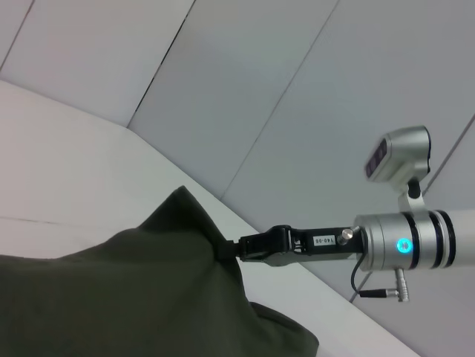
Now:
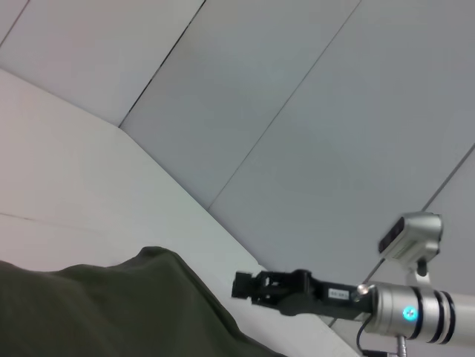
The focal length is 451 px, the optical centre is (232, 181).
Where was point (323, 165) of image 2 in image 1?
[330, 145]
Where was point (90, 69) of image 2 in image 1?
[93, 74]
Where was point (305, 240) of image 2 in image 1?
[318, 220]
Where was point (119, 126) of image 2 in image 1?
[127, 126]
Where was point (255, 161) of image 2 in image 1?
[262, 147]
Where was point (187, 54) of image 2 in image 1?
[185, 49]
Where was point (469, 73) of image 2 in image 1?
[465, 39]
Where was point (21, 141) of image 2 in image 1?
[36, 150]
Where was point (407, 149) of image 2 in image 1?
[411, 120]
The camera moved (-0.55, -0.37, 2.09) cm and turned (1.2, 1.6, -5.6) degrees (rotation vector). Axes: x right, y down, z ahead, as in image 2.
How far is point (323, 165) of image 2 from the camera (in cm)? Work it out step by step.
In image 1: (330, 145)
Lens distortion: small
With the camera's turn undone = (330, 145) rotated by (-1.2, -1.6, 5.6) degrees = (319, 164)
Shift in x = 319 - 323 = -4 px, too small to triangulate
Estimated depth: about 94.1 cm
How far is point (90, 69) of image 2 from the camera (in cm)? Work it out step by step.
In image 1: (93, 74)
Lens distortion: small
With the camera's turn undone = (93, 74) rotated by (-1.2, -1.6, 5.6) degrees = (91, 69)
Shift in x = 91 - 90 = 1 px, too small to triangulate
Estimated depth: about 105.9 cm
